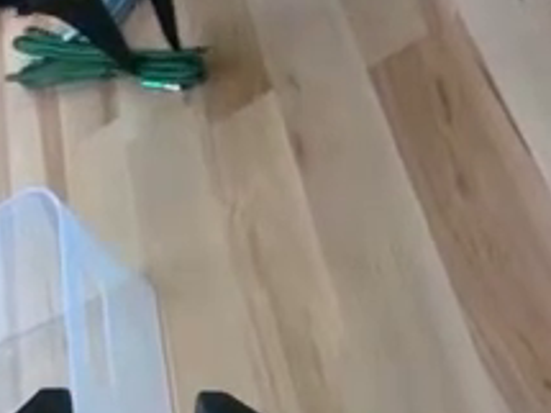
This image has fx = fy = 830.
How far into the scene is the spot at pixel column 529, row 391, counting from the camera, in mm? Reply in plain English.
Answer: The distance from the camera to the spot at pixel column 529, row 391 is 317 millimetres.
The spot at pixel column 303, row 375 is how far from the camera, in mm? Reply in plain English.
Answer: The spot at pixel column 303, row 375 appears at a camera distance of 360 millimetres.
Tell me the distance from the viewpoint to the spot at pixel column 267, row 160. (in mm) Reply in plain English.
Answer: Relative to the camera, the spot at pixel column 267, row 160 sits at a depth of 425 millimetres.
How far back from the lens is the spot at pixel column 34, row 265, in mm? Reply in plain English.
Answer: The estimated depth of the spot at pixel column 34, row 265 from the camera is 450 millimetres.
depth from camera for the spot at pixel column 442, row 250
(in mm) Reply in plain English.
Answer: Looking through the camera, the spot at pixel column 442, row 250 is about 359 millimetres away.
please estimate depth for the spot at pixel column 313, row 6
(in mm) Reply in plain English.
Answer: As far as I can tell, the spot at pixel column 313, row 6 is 457 millimetres from the camera.
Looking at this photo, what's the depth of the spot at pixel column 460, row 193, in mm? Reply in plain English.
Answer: The spot at pixel column 460, row 193 appears at a camera distance of 368 millimetres.
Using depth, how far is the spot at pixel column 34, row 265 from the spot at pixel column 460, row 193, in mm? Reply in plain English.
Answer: distance from the spot at pixel column 34, row 265 to the spot at pixel column 460, row 193 is roughly 224 millimetres
